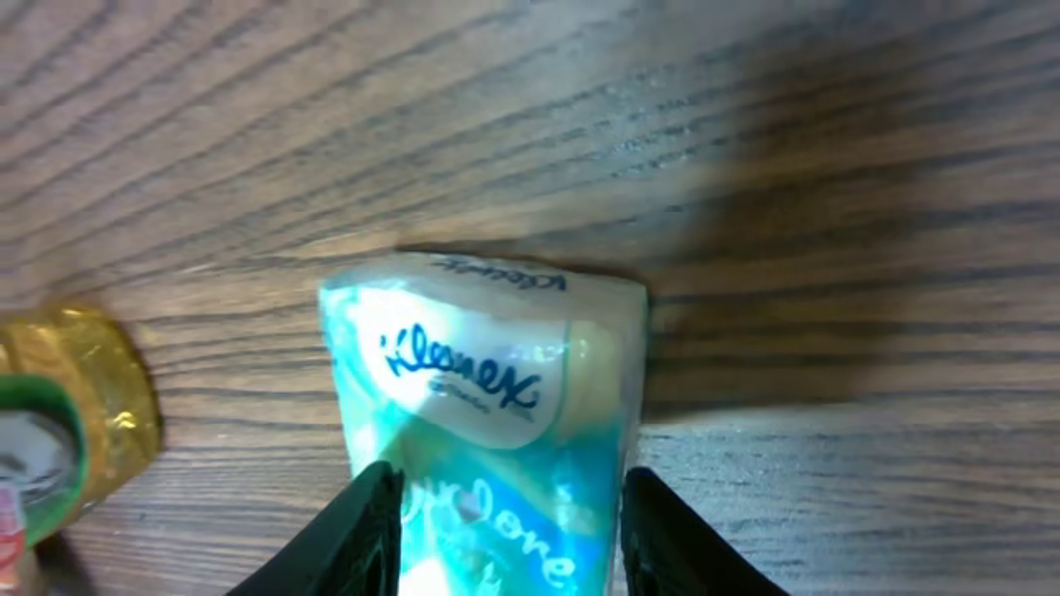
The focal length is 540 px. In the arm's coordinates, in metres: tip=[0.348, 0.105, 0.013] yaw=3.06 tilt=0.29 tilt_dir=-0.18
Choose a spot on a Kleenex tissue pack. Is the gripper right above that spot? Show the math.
Kleenex tissue pack: at (487, 348)
Going straight down, the gripper lands at: (523, 492)
Error right in the picture ≈ -0.004 m
Error up in the picture ≈ 0.030 m
Picture right, in the arm's axes = (cos(yaw), sin(yaw)) = (cos(3.06), sin(3.06)) = (-0.997, 0.082)
Picture up, in the arm's axes = (-sin(yaw), cos(yaw)) = (-0.082, -0.997)
Move = error right × picture right + error up × picture up = -0.004 × (-0.997, 0.082) + 0.030 × (-0.082, -0.997) = (0.002, -0.030) m
New position = tip + move = (0.348, 0.105) + (0.002, -0.030) = (0.350, 0.075) m
Length of the move = √(0.002² + (-0.030)²) = 0.030 m
Lined up (within 0.02 m)? 0.030 ≥ 0.02, so no
